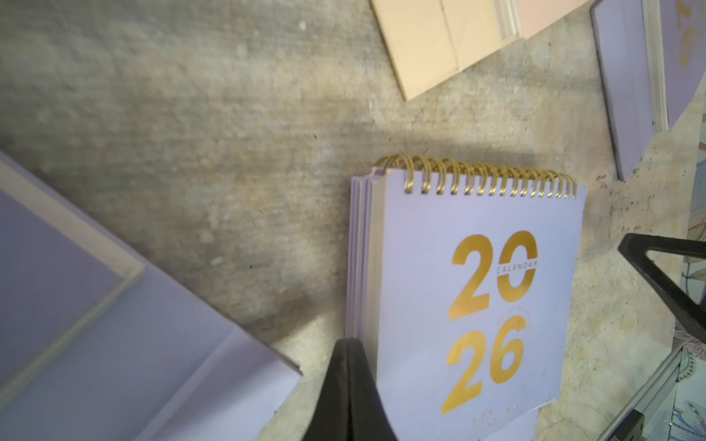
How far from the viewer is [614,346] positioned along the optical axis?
285mm

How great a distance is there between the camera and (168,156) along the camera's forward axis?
81 mm

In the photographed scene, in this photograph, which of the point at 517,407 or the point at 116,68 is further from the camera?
the point at 517,407

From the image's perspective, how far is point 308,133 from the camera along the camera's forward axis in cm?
10.0

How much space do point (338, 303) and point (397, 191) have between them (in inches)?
2.26

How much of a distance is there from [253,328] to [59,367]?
53 mm

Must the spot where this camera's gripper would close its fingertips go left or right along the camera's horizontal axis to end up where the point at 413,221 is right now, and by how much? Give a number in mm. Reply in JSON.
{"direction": "right", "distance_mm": 24}

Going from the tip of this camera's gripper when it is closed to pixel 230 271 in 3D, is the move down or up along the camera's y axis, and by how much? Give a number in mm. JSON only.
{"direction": "up", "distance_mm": 31}

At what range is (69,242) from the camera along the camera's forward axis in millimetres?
63

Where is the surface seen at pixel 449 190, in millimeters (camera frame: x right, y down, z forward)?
(41, -9, 102)

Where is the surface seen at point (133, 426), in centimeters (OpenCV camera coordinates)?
(-7.1, 6.6, 8.2)

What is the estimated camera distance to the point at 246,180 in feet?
0.30

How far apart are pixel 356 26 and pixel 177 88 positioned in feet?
0.24

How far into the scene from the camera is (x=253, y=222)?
0.311 ft

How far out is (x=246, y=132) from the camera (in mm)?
90

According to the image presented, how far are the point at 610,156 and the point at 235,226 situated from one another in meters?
0.32

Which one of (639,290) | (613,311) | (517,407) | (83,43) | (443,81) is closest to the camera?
(83,43)

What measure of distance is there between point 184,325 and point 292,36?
105mm

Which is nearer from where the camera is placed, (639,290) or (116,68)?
(116,68)

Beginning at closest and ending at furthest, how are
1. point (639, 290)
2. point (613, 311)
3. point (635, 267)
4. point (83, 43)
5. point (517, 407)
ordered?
point (83, 43) < point (517, 407) < point (635, 267) < point (613, 311) < point (639, 290)

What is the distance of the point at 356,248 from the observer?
4.16 inches

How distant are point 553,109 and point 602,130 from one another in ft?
0.28

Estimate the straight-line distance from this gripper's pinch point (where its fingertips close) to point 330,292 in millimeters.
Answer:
26

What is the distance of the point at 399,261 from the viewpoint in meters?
0.09

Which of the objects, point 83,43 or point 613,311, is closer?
point 83,43

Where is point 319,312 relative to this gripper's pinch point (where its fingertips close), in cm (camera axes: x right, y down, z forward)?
(-1.4, -0.9, 1.6)

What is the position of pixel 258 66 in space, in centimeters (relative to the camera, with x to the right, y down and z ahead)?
(-3.3, -5.1, 9.0)
